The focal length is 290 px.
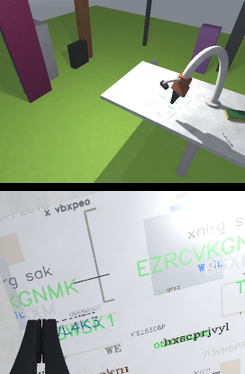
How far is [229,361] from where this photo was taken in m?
0.318

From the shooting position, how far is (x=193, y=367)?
309 millimetres

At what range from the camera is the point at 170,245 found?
25.5 cm

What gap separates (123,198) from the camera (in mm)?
230

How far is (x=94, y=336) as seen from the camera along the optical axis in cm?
26.8

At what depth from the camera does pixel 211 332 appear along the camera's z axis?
0.298m

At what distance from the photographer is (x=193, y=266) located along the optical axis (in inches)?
10.53

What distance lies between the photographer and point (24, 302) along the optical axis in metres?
0.238

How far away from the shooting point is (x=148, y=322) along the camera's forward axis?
0.907 feet
